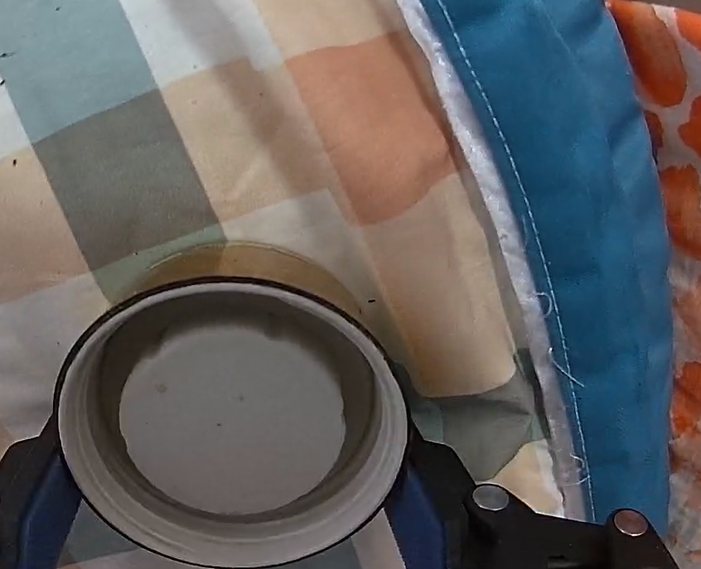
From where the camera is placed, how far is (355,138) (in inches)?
3.58

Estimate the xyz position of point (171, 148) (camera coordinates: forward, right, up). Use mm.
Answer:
(89, -33, 26)

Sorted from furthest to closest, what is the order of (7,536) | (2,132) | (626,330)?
(626,330)
(2,132)
(7,536)

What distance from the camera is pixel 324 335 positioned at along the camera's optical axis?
8.8 centimetres

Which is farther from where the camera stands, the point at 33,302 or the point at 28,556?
the point at 33,302

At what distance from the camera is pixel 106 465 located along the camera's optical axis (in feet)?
0.276

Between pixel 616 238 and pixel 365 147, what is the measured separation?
0.058m

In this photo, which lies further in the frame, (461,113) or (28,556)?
(461,113)

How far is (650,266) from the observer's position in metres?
0.109

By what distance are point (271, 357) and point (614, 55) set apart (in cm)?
10.1

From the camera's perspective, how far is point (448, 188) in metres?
0.097

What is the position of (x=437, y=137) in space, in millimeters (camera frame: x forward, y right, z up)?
(94, 17, 27)

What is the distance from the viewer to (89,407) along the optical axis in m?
0.082

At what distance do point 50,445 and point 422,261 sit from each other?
7.9 cm

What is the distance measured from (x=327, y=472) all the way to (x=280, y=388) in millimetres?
21

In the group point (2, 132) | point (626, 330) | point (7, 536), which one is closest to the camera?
point (7, 536)

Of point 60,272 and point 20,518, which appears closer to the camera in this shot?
point 20,518

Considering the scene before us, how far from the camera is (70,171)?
0.283ft

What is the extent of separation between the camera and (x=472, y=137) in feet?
0.297

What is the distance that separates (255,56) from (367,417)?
6.9 centimetres

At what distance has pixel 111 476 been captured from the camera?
0.277ft

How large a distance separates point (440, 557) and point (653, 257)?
8.5cm

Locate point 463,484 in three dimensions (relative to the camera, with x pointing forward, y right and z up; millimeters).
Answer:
(85, 22, -35)
